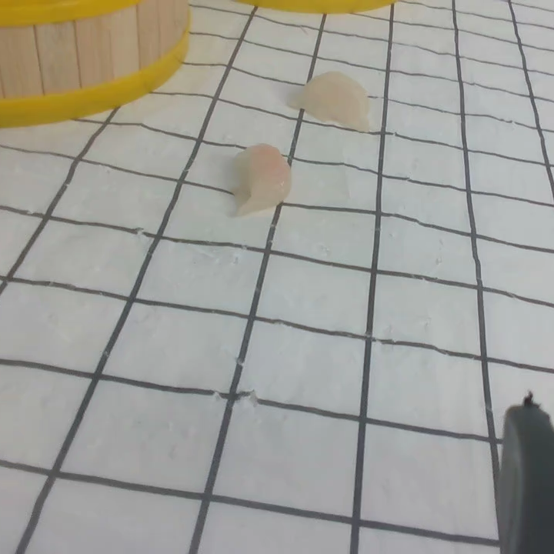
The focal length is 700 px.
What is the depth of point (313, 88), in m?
0.426
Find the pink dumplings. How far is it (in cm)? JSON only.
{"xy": [261, 178], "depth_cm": 34.5}
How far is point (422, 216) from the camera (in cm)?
34.9
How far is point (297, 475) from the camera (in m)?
0.234
